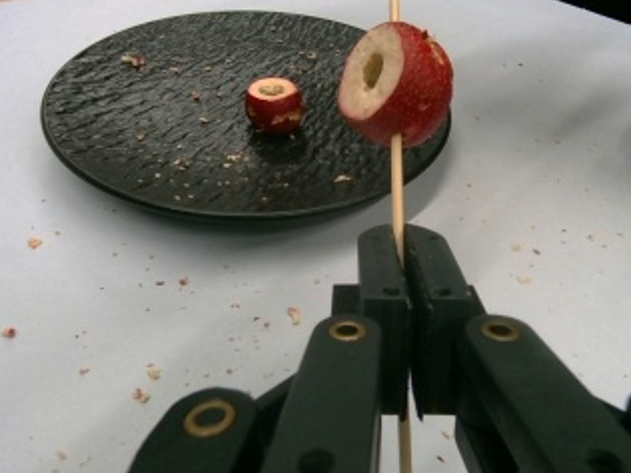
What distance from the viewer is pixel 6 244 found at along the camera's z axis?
18.6 centimetres

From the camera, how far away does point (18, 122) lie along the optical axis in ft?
0.798

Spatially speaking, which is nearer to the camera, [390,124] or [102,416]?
[390,124]

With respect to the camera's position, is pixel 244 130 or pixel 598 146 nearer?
pixel 244 130

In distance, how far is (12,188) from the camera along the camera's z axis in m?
0.208

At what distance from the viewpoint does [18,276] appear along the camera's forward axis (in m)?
0.175

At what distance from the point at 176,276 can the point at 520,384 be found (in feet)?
0.483

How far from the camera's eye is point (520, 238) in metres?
0.200

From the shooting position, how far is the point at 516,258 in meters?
0.191

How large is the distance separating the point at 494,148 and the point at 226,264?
170 mm

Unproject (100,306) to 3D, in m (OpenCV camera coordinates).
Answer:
(-0.079, 0.026, 0.167)

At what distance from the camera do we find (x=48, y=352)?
0.154 m

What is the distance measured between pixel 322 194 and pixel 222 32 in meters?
0.170

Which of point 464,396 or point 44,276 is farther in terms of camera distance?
point 44,276

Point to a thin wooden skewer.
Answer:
[394, 186]

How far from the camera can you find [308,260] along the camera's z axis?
186 mm

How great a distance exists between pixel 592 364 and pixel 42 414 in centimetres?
19.0

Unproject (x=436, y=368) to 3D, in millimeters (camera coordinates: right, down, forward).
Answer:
(21, 23, 75)
